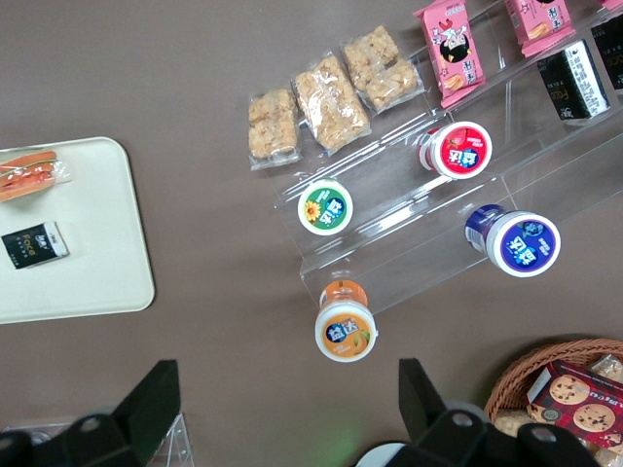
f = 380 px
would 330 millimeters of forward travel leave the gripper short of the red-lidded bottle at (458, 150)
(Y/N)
N
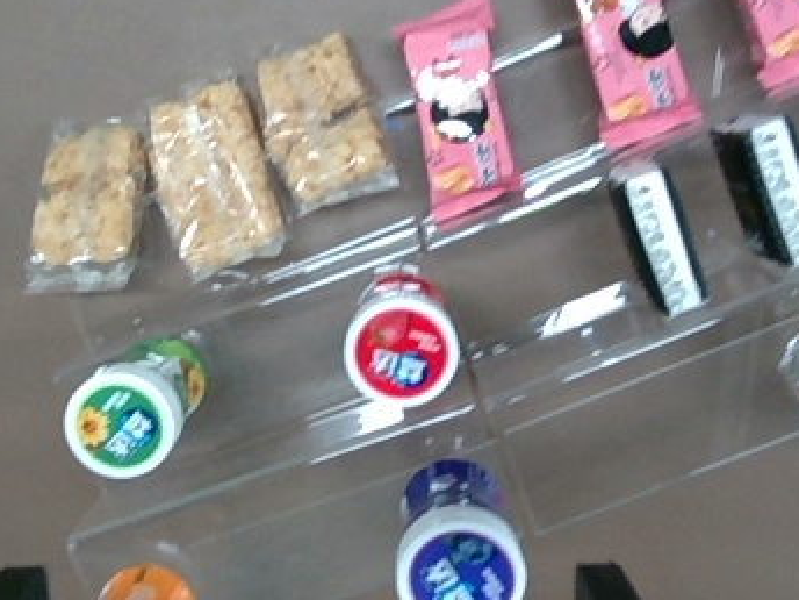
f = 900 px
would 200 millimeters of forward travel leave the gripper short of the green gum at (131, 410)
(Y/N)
Y
